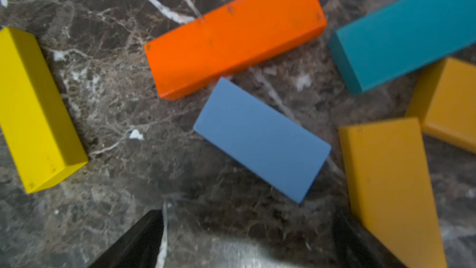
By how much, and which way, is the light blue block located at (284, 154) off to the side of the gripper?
0.7 inches right.
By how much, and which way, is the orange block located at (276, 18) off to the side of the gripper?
0.5 inches right.
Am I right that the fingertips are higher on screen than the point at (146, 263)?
Yes.
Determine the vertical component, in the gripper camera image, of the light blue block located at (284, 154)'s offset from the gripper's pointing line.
1.2 inches up.
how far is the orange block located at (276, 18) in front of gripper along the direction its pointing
1.5 inches.
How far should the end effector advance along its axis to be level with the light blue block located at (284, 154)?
0.3 inches.
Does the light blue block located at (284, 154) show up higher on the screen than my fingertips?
Yes.
